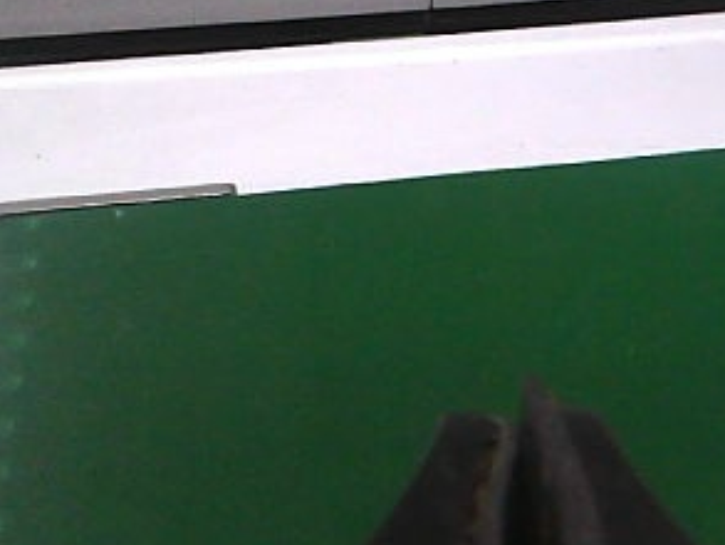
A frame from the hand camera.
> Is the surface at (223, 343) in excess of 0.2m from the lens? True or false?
true
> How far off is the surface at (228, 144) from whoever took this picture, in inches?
It's 20.3in away.
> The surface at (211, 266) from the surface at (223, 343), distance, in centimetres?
Best guess: 3.0cm.
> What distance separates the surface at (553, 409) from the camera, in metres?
I'd say 0.115m.
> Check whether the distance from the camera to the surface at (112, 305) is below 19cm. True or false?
false
